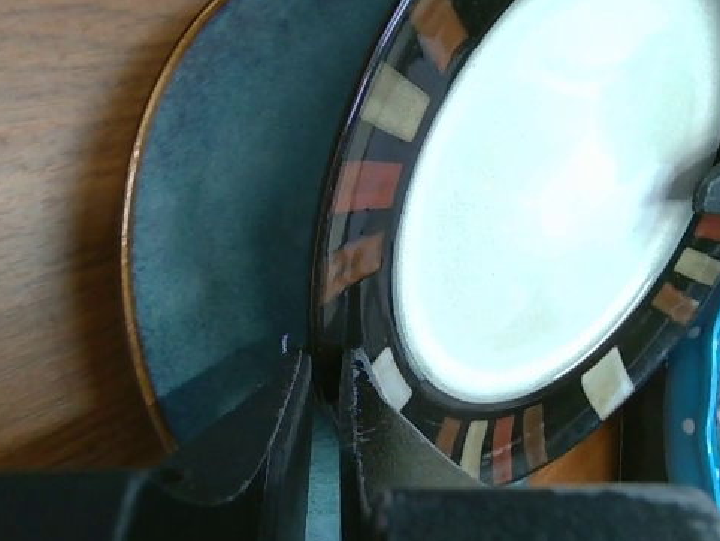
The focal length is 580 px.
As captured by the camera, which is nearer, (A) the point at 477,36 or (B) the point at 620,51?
(A) the point at 477,36

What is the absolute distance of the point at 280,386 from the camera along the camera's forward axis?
11.6 centimetres

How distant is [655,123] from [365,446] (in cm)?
19.9

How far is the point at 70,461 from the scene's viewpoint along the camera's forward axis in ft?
0.482

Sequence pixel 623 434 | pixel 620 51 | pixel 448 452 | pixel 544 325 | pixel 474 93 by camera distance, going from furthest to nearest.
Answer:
pixel 623 434 → pixel 544 325 → pixel 620 51 → pixel 474 93 → pixel 448 452

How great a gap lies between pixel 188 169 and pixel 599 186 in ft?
0.500

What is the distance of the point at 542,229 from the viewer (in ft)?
0.680

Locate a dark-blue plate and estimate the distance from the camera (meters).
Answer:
(224, 187), 0.161 meters

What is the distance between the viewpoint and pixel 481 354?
0.672 feet

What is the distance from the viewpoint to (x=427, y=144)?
156mm

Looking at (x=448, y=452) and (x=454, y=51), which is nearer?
(x=448, y=452)

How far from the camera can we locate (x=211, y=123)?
0.155 meters

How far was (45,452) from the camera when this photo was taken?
14.3 centimetres

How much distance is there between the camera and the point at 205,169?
155 mm

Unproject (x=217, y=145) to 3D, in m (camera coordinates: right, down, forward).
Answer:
(-0.039, -0.034, 0.158)

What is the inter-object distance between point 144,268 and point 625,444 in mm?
311

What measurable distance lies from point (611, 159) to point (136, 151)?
16.9 cm

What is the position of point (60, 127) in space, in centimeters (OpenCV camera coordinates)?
(-7.7, -3.7, 14.9)
